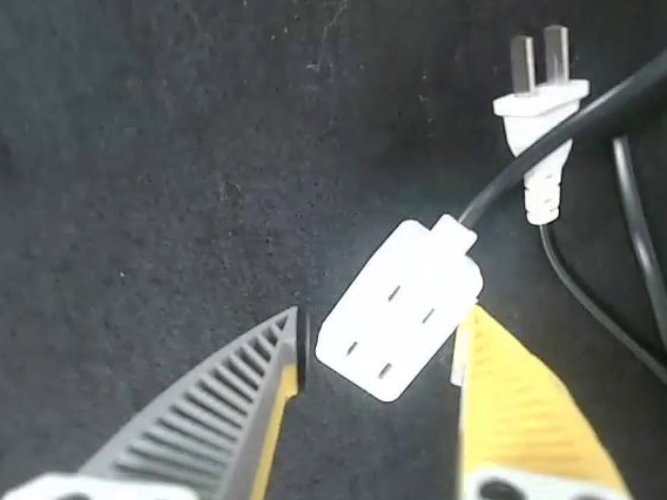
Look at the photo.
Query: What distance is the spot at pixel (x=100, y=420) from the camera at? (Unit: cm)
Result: 19.1
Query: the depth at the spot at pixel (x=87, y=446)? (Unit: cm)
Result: 19.5
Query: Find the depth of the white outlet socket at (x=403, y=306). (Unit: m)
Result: 0.150
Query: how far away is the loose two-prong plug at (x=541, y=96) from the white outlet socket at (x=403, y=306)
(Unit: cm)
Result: 6.7
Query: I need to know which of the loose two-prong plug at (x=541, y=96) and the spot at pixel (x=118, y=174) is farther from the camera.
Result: spot at pixel (x=118, y=174)
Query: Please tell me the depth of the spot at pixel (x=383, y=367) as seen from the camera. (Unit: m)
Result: 0.154
